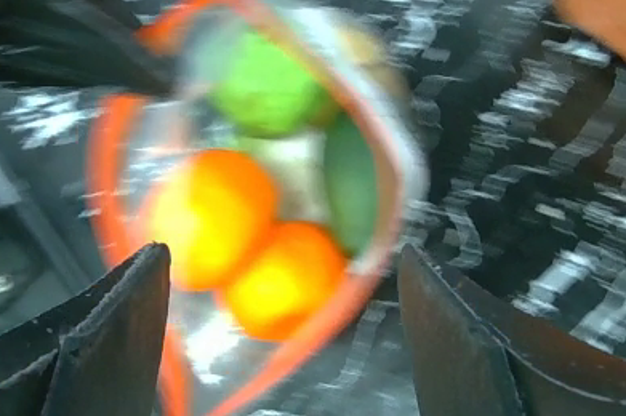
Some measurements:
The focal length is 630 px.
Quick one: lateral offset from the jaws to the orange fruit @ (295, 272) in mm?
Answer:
Right by 5 millimeters.
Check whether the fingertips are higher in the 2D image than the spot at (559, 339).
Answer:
Yes.
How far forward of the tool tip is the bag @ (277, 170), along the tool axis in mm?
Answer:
Approximately 150 millimeters.
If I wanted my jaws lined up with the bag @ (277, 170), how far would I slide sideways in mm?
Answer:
Left by 4 millimeters.
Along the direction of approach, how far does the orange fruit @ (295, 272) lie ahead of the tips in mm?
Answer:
Approximately 89 millimeters.
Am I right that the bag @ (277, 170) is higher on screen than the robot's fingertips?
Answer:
Yes.
